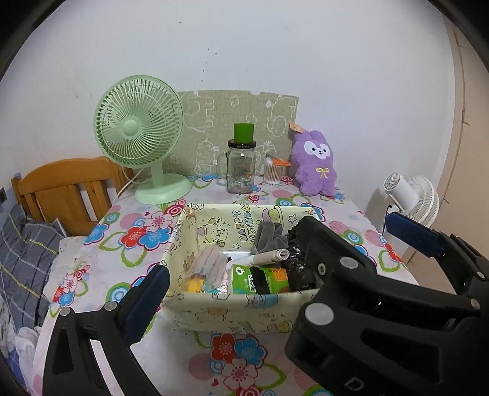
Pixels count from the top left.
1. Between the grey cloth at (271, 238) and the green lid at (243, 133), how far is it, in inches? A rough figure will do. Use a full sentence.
The green lid at (243, 133) and the grey cloth at (271, 238) are 12 in apart.
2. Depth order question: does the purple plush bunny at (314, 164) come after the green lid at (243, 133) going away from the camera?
Yes.
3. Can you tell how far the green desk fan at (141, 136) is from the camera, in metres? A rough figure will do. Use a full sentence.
The z-distance from the camera to the green desk fan at (141, 136) is 0.32 m.
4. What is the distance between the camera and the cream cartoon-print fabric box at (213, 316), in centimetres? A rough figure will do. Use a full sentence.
The estimated depth of the cream cartoon-print fabric box at (213, 316) from the camera is 16 cm.
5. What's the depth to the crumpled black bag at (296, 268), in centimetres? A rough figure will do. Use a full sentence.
The camera is separated from the crumpled black bag at (296, 268) by 23 cm.
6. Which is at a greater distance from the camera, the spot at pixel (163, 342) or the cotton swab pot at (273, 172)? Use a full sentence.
Of the two, the spot at pixel (163, 342) and the cotton swab pot at (273, 172), the farther is the cotton swab pot at (273, 172).
